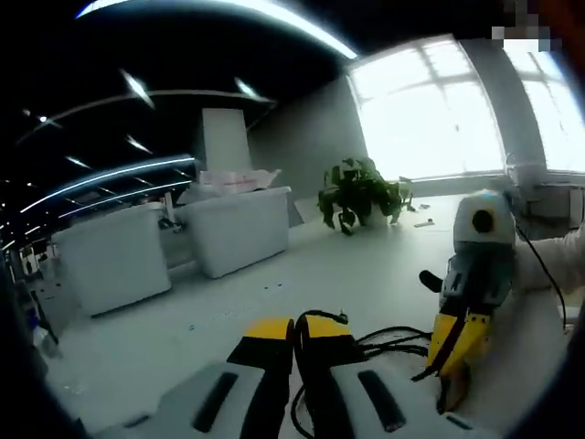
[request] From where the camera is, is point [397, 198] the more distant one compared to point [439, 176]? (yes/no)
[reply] no
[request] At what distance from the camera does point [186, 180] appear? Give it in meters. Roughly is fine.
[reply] about 4.23 m
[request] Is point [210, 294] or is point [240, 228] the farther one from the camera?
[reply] point [240, 228]
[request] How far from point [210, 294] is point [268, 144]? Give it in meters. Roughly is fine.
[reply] about 3.57 m
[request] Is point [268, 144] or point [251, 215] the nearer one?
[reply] point [251, 215]
